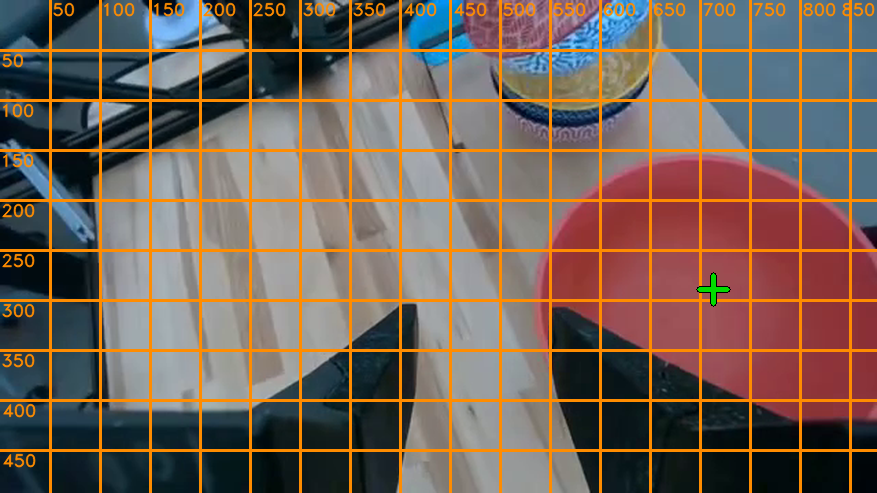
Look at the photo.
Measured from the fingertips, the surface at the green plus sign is 7.9 inches away.
